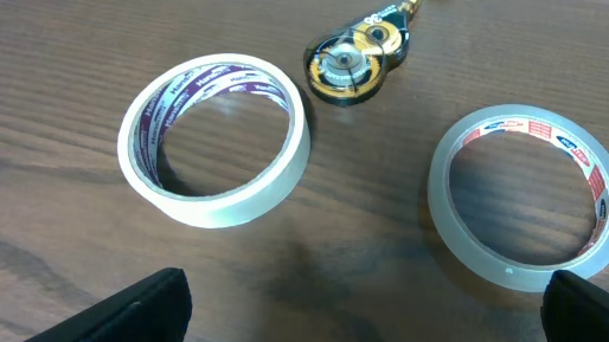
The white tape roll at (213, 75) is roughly 9 cm across.
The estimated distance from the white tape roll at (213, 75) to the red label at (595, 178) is 21 cm.
